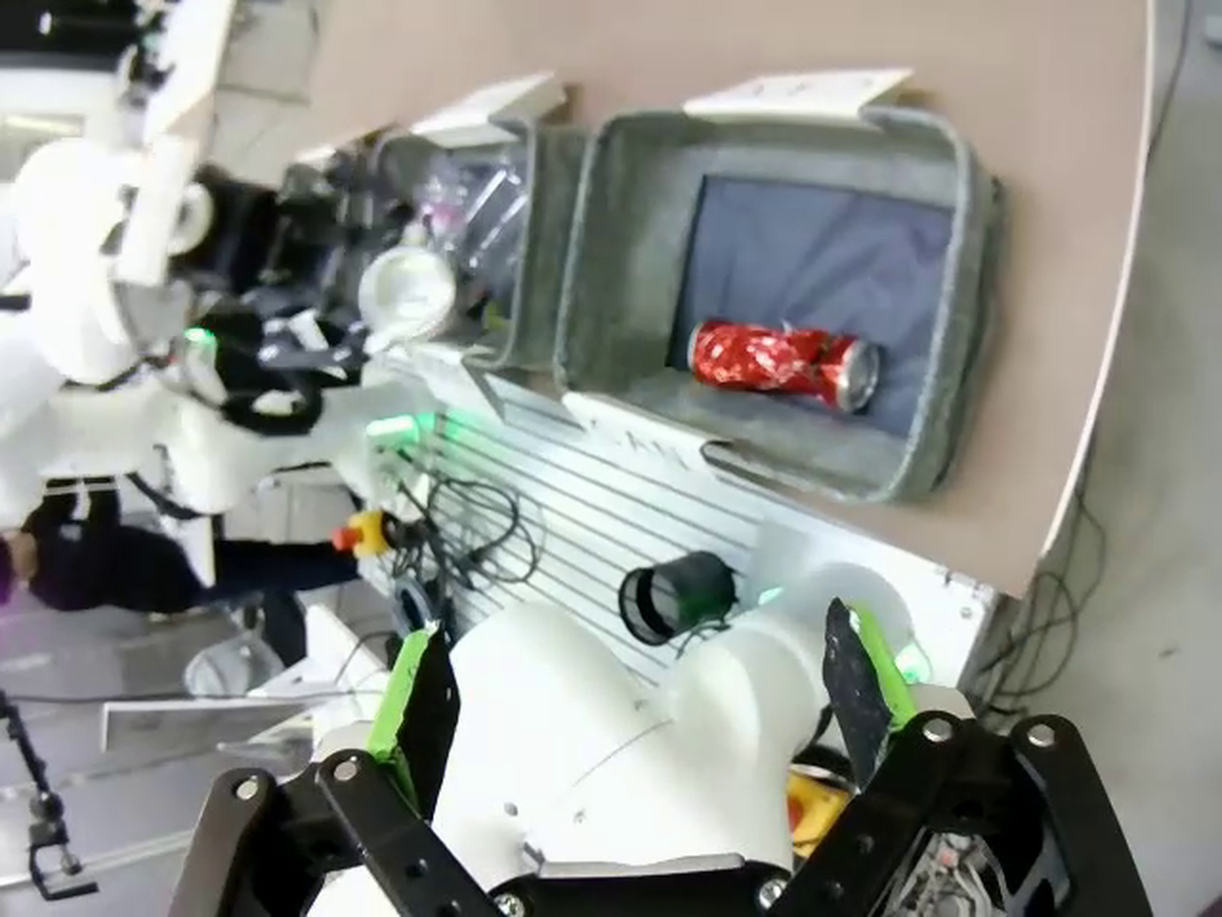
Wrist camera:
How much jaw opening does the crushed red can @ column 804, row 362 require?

About 4cm across.

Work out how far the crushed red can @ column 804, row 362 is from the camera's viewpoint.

Maybe 46cm.

